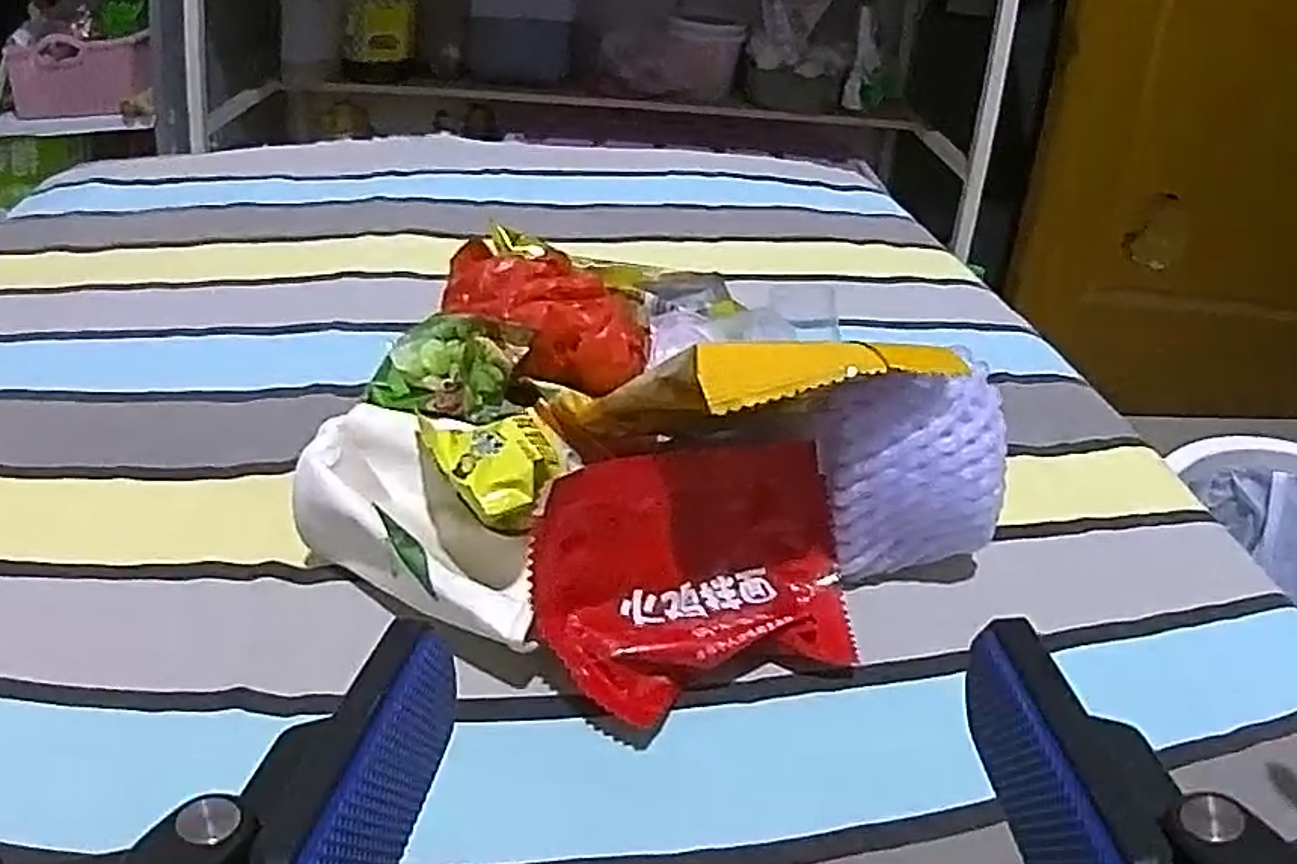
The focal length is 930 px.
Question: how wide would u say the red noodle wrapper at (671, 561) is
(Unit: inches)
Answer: 2.3 inches

